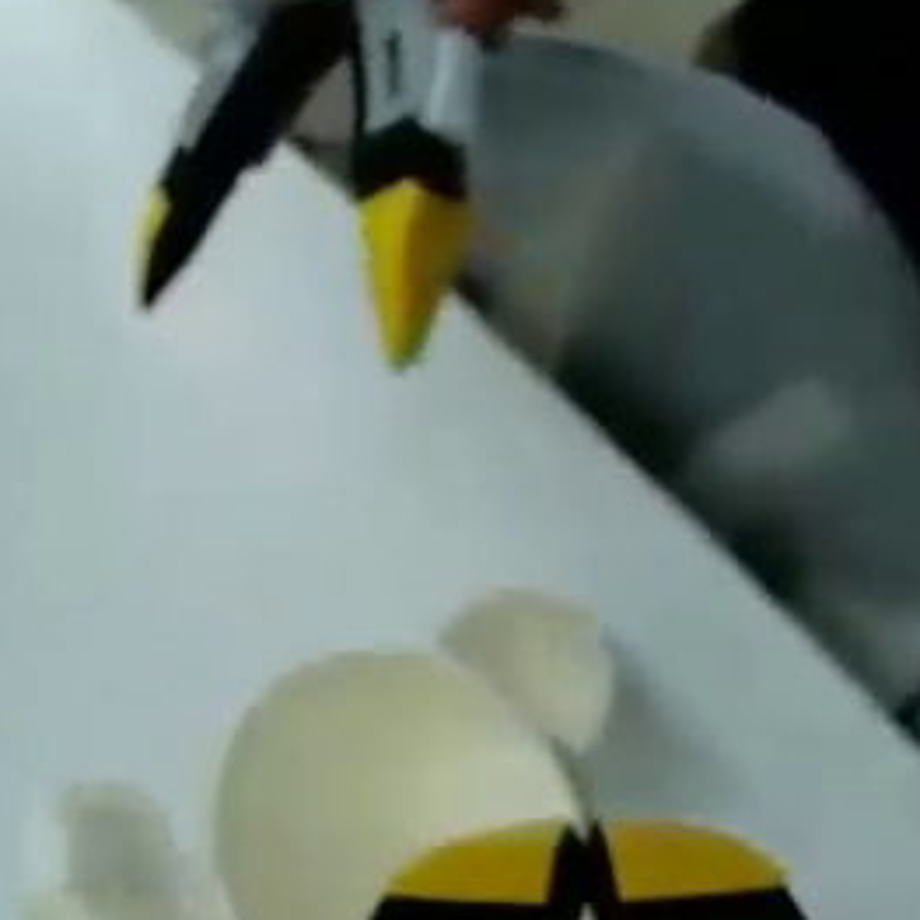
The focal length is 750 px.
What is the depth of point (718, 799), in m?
0.35
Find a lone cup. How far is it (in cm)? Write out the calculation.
Pixel: (533, 655)
Edges: (480, 598), (609, 711)
Size in the image = sqrt((609 - 480)^2 + (711 - 598)^2) = 171 px
True size ≈ 6.7 cm
Depth = focal length * true size / size in the image = 750 * 6.7 / 171 = 29.4 cm
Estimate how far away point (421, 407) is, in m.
0.41
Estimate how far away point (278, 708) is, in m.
0.13
